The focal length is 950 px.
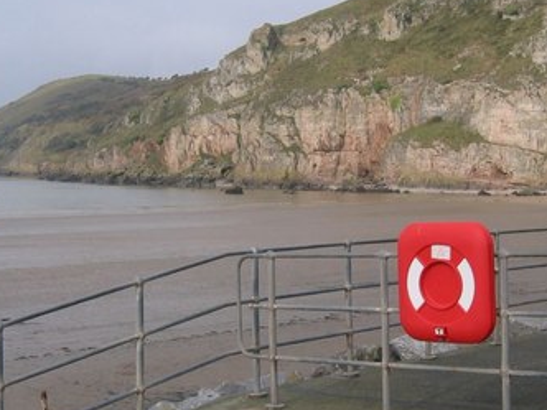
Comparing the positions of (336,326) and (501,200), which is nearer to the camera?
(336,326)

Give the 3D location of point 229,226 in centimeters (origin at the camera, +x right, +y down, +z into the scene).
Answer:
(-207, 103, 4530)

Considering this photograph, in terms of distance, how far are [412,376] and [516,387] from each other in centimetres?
107

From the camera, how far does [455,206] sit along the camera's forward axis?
60.1 metres

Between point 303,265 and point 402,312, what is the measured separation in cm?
1939

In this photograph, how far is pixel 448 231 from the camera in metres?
6.60

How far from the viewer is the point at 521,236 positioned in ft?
111

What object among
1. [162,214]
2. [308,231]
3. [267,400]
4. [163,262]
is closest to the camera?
[267,400]

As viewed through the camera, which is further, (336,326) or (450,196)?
(450,196)

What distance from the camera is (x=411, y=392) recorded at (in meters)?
7.95

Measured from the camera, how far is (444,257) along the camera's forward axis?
6596 mm

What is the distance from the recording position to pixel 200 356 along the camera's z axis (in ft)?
49.5

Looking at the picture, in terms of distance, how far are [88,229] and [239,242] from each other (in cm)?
1163

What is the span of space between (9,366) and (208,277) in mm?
10432

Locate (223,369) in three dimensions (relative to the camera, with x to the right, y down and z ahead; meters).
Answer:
(-0.75, 2.48, 14.26)

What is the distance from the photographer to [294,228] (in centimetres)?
4326

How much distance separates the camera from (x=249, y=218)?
51.9 m

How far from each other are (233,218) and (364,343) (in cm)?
3715

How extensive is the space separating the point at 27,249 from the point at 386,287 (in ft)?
95.6

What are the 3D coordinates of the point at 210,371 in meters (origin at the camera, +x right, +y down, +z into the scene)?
(-0.94, 2.48, 14.16)

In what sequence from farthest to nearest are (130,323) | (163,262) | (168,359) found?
(163,262)
(130,323)
(168,359)

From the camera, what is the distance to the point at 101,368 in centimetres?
1475
